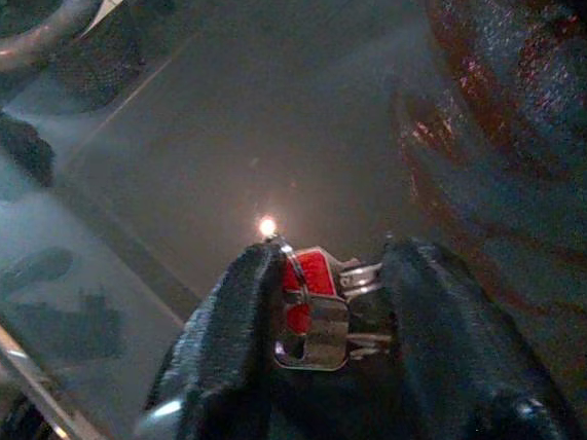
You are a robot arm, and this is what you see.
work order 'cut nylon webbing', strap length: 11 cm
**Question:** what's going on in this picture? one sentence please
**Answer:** a gripper with two dark fingers is holding a small shiny metal and red item over a dark, glossy surface.

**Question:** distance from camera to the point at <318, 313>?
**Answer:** 103 mm

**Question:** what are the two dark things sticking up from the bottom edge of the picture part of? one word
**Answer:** gripper

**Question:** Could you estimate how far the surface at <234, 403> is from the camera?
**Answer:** 61 mm

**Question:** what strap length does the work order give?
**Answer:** 11 cm

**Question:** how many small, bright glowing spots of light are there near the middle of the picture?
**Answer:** just one

